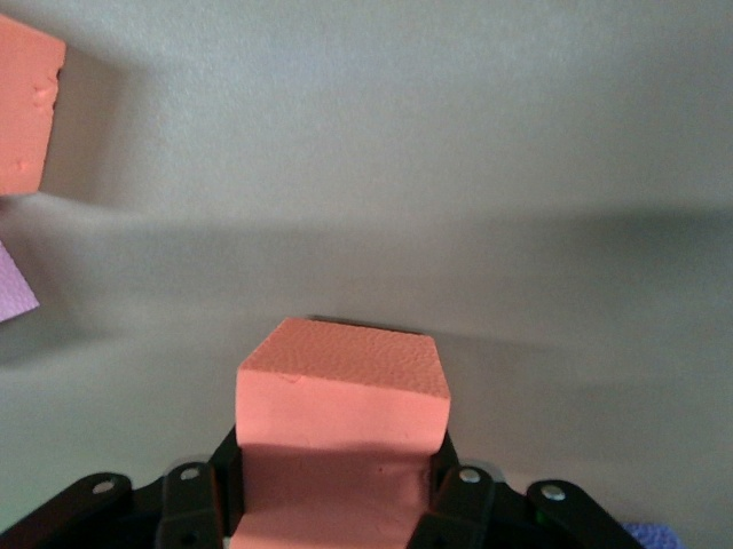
Out of the orange foam cube located at (340,440) and pixel (53,158), which one is the farther away? pixel (53,158)
i need the depth for pixel (81,324) 201 mm
I'm checking: pixel (231,284) further than 90 mm from the camera? (Y/N) Y
Farther one, pixel (148,69) or pixel (522,526)? pixel (148,69)
Along the viewing direction, how far away is pixel (565,439)? 193 mm
